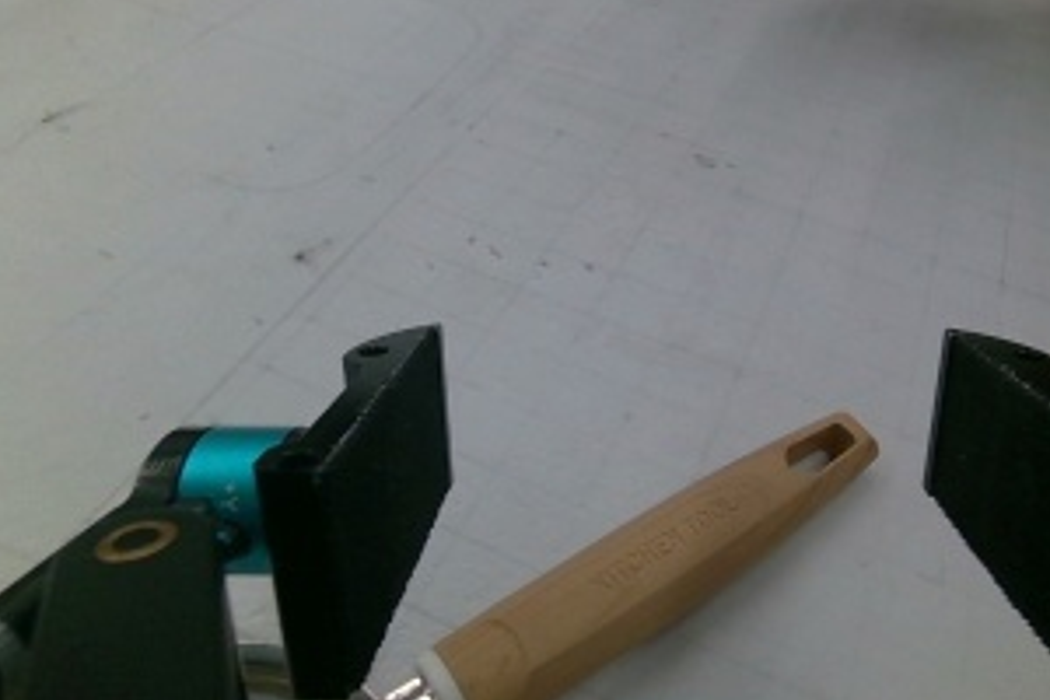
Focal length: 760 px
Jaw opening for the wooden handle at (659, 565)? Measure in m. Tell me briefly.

In reality, the wooden handle at (659, 565) is 0.022 meters wide.

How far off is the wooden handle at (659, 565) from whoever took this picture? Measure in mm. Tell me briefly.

The wooden handle at (659, 565) has a depth from the camera of 164 millimeters.

